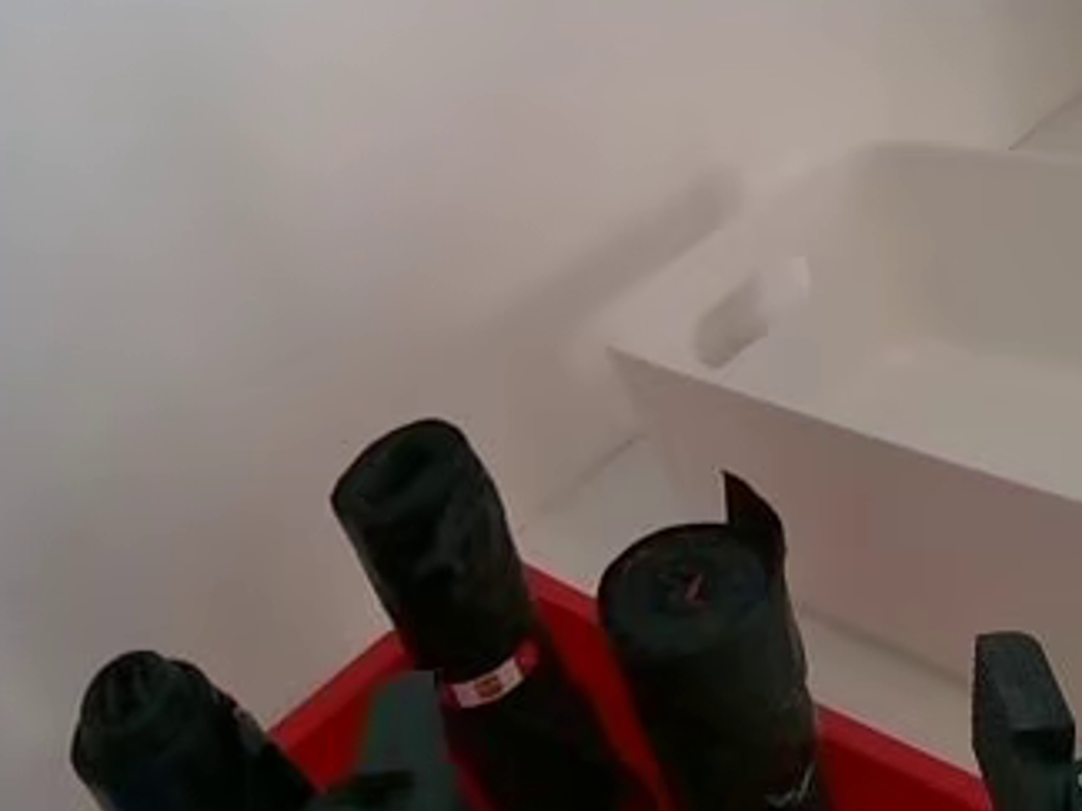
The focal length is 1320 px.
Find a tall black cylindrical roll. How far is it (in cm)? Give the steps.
Pixel: (696, 602)
Edges: (655, 747), (816, 714)
Apparent size = sqrt((816 - 655)^2 + (747 - 714)^2) = 164 px
Actual size ≈ 4.0 cm
Distance from the camera = focal length * actual size / apparent size = 1320 * 4.0 / 164 = 32.2 cm
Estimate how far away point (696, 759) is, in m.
0.31
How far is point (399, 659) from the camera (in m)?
0.46
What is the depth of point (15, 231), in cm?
44.0
